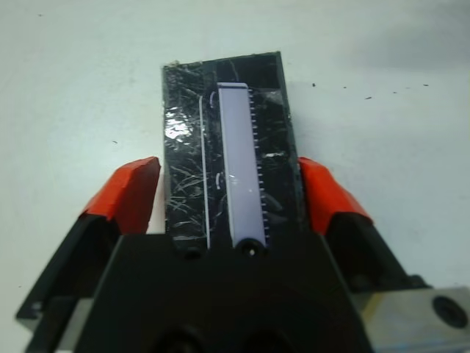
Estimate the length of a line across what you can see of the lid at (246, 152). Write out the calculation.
Real span ≈ 6.0 cm
Edges: (165, 161), (295, 147)
Apparent span = √((295 − 165)² + (161 − 147)²) = 131 px
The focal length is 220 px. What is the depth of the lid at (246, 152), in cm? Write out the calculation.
Depth = focal length × real span / apparent span = 220 × 6.0 / 131 = 10.1 cm
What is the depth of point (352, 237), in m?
0.071
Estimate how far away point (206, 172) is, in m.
0.100
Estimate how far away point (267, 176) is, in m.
0.096
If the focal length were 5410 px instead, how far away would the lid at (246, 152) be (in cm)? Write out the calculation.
Depth = focal length × real span / apparent span = 5410 × 6.0 / 131 = 247.8 cm
